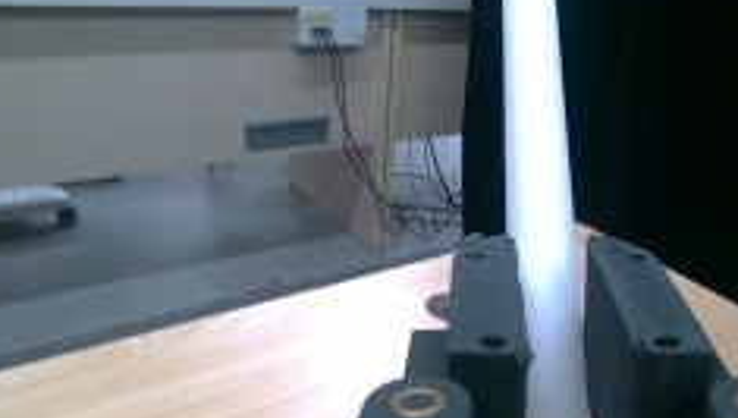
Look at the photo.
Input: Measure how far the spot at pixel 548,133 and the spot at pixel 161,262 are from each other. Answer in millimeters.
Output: I get 1813 millimeters.
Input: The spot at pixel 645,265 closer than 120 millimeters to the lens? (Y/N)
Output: Y
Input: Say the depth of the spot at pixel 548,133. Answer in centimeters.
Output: I'd say 13 centimeters.
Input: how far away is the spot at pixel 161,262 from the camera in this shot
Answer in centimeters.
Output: That's 185 centimeters.
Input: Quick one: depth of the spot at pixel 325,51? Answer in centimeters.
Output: Approximately 164 centimeters.
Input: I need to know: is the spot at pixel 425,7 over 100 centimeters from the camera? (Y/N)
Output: Y
